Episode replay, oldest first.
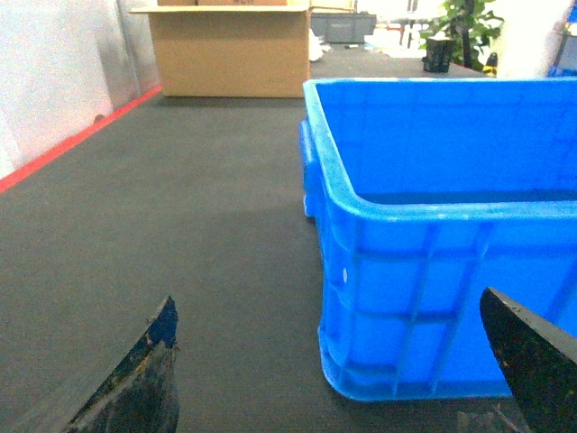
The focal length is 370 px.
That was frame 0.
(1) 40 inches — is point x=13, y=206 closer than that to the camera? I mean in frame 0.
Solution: yep
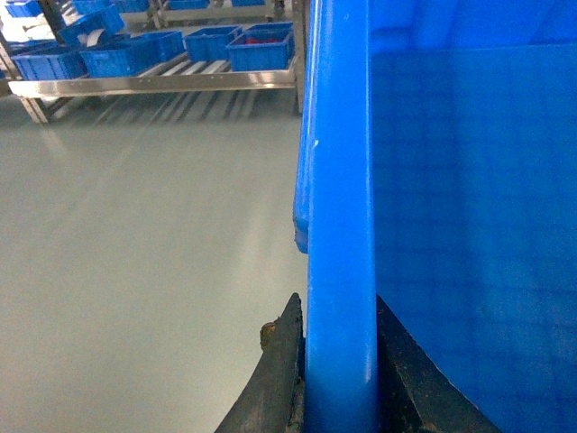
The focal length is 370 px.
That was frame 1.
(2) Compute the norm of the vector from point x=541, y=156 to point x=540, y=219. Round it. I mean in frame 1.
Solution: Taking depth into account, point x=541, y=156 and point x=540, y=219 are 2 inches apart.
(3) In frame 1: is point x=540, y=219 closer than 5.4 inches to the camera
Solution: nope
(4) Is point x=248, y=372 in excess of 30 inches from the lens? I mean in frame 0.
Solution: nope
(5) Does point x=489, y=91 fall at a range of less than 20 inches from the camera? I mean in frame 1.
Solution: yep
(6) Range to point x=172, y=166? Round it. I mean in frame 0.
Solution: The depth of point x=172, y=166 is 27 inches.
